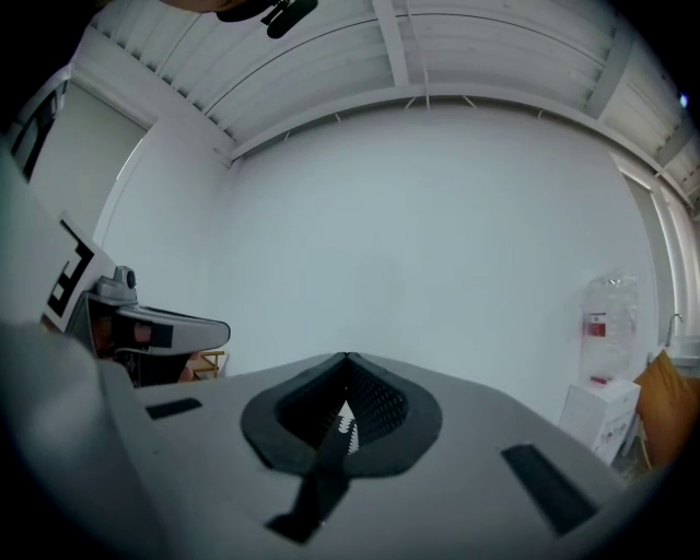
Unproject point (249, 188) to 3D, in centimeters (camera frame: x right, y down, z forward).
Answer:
(-94.7, -79.9, 131.8)

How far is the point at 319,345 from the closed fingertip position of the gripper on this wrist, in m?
0.758

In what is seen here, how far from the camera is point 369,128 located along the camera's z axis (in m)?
1.013

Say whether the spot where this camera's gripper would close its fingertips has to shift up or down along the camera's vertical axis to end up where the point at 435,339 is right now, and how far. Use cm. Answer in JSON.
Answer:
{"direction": "down", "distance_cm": 22.5}

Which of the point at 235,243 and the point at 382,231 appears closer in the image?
the point at 382,231

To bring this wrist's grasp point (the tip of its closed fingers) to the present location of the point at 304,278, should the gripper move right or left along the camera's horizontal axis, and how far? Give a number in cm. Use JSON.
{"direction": "left", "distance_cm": 24.7}

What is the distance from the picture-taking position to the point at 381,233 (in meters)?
0.804

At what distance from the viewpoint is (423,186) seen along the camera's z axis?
77.9 cm

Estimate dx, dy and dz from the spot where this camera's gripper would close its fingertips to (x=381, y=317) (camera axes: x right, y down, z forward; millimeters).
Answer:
(145, 146, 611)

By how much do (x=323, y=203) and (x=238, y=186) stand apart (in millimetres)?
1186

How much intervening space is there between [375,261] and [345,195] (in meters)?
0.462

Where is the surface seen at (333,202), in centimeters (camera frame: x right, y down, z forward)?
(-10.4, -42.4, 94.5)

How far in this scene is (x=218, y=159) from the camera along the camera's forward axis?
136.8 centimetres

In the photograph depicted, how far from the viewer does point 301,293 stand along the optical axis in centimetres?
88.4

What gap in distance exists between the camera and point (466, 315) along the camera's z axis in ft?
1.959

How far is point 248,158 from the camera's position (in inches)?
60.08

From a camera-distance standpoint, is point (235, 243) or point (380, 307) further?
point (235, 243)

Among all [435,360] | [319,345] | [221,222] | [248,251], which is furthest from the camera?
[221,222]

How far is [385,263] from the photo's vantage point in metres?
0.764

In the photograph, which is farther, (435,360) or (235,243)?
(235,243)

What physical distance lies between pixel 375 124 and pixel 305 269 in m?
1.217

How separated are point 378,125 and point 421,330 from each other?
1412mm

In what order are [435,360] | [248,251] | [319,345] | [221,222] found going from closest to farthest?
[435,360] < [319,345] < [248,251] < [221,222]

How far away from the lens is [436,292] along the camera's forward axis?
660 millimetres

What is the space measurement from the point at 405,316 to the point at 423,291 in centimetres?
13.6

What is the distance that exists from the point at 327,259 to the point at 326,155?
82.9cm

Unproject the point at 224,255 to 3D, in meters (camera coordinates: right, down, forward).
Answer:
(-1.085, -0.155, 1.224)
